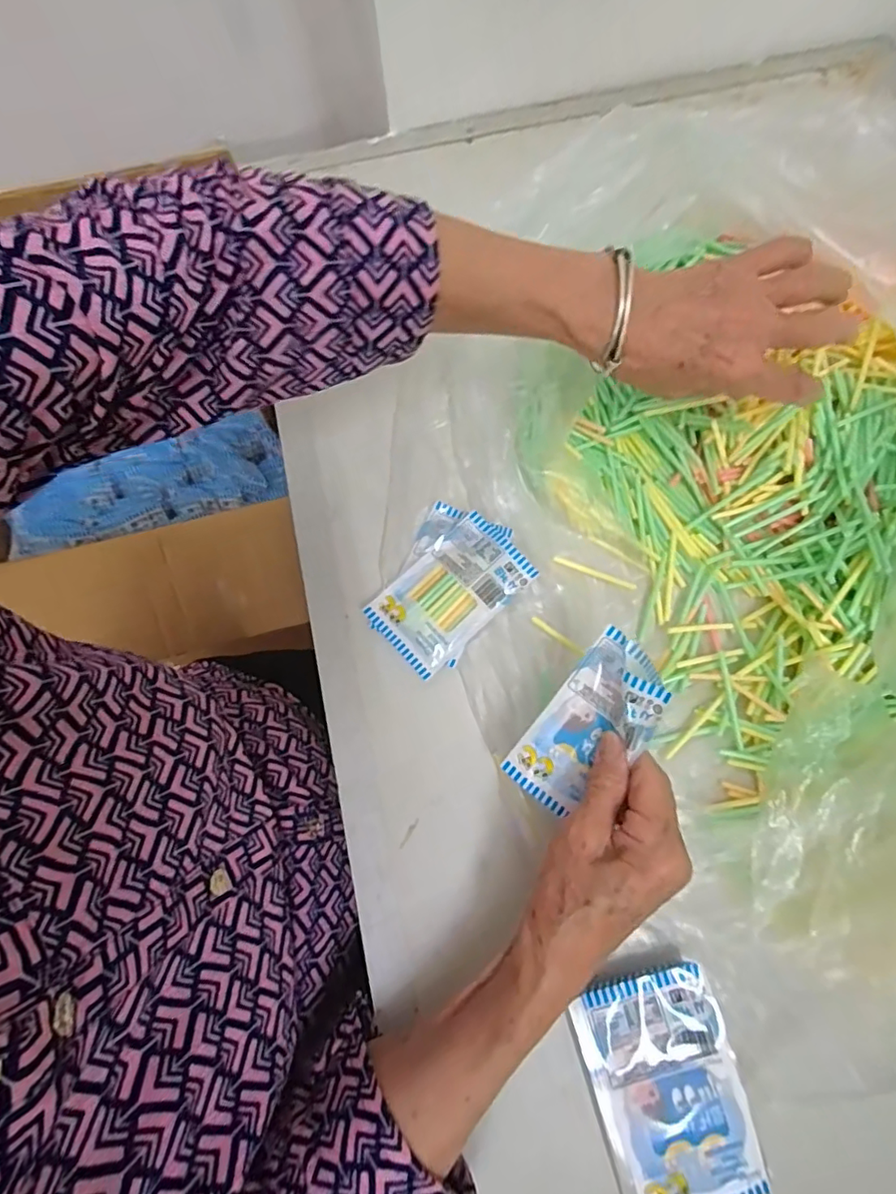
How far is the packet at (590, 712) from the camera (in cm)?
30.6
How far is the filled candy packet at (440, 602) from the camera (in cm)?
37.4
